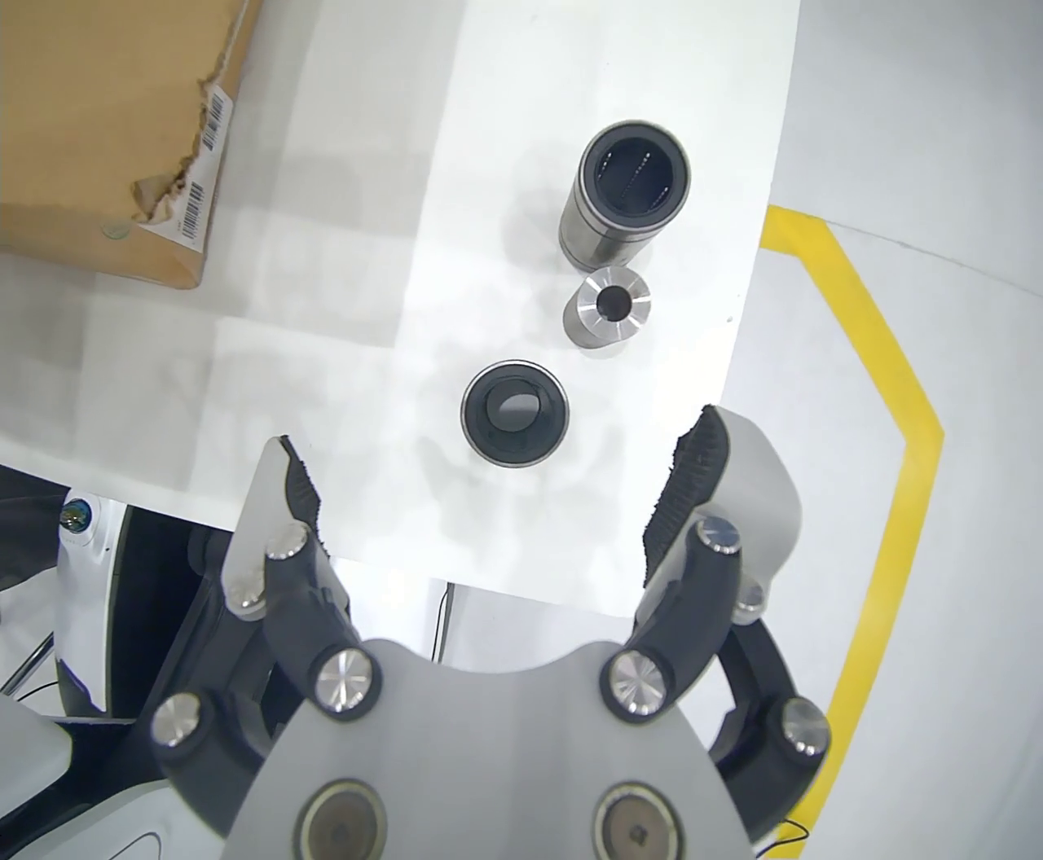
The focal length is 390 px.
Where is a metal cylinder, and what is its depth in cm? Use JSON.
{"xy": [631, 183], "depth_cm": 20.2}
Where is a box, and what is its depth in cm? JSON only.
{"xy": [117, 97], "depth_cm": 9.2}
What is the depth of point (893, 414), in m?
0.791
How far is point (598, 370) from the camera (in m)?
0.245
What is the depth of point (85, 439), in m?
0.257
